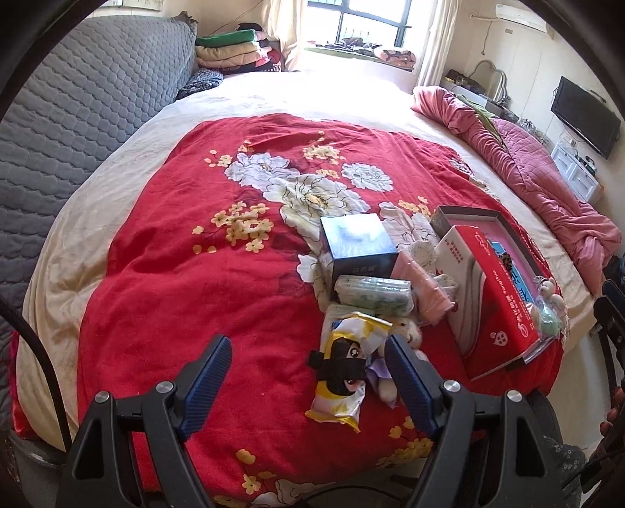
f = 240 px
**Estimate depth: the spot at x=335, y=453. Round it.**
~7 inches.

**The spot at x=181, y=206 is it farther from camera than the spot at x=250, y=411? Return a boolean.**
True

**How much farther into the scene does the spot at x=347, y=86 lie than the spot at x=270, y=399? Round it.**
~34 inches.

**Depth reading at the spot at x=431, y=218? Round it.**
~16 inches.

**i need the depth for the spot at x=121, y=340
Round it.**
~8 inches.

